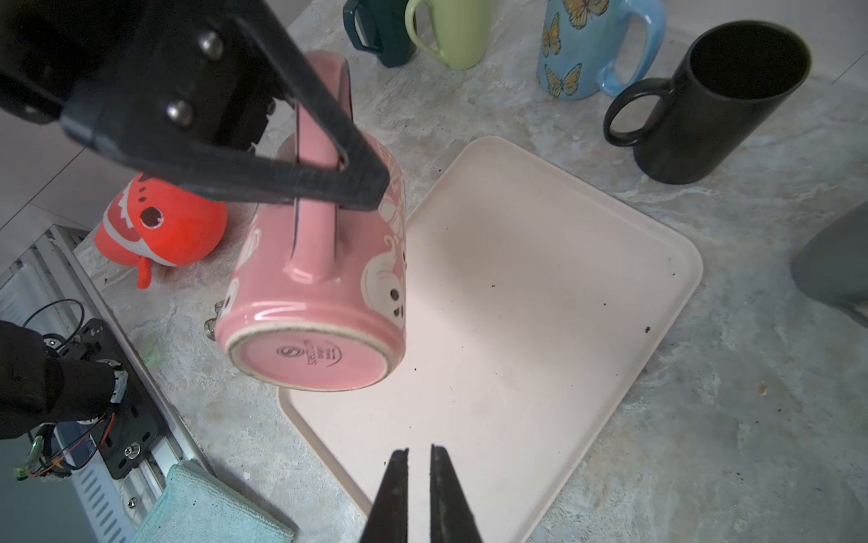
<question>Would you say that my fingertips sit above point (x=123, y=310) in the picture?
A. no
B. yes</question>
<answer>A</answer>
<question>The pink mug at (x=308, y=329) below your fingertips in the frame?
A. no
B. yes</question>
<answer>A</answer>
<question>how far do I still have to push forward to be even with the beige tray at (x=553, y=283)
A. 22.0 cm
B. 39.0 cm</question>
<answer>A</answer>
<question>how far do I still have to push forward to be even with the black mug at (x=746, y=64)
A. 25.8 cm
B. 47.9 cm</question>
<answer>A</answer>
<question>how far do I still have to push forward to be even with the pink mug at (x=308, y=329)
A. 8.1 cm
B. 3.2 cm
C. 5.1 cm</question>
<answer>B</answer>
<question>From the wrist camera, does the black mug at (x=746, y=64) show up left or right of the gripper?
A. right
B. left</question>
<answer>A</answer>
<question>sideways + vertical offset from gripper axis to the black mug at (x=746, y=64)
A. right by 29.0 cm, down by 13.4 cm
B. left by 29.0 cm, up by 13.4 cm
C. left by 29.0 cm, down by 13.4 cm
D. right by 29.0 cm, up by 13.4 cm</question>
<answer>D</answer>
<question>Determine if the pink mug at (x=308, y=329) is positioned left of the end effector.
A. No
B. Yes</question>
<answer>B</answer>
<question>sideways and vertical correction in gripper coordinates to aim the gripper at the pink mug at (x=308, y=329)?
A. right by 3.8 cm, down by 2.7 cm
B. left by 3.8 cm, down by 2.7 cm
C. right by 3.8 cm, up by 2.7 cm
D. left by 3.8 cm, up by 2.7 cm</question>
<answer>D</answer>
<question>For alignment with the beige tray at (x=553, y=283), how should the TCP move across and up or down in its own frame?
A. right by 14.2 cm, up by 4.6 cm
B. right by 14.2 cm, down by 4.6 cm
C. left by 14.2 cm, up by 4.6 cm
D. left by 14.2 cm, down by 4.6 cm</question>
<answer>B</answer>
